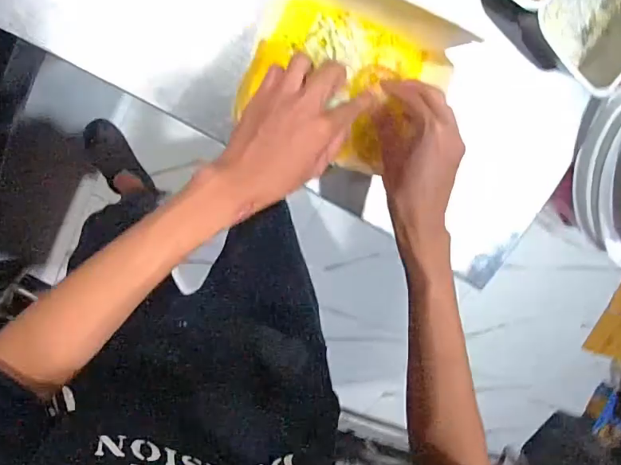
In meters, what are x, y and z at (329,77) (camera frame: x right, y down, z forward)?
(0.017, -0.125, 0.384)

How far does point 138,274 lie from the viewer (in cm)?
34.3

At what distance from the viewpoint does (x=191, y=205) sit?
1.197 ft

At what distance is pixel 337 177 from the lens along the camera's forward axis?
52.9 centimetres

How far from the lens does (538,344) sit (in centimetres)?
172.9

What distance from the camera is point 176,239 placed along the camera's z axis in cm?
35.9

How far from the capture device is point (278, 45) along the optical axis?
43.9 cm

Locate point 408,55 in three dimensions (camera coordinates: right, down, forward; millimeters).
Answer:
(101, -174, 460)

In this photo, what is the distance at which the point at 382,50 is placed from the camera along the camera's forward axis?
45.0 centimetres

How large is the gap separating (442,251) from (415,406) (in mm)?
138

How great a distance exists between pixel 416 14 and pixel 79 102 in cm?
99.8

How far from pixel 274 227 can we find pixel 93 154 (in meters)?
0.76

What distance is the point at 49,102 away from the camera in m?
1.04

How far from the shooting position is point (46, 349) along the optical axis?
295 mm

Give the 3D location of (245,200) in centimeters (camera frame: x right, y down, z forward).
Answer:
(-5.1, -2.5, 37.8)

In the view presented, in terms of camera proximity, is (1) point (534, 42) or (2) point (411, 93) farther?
(1) point (534, 42)

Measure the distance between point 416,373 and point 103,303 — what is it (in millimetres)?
269

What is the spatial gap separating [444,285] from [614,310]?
190.7 centimetres

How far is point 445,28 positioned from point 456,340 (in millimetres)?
307
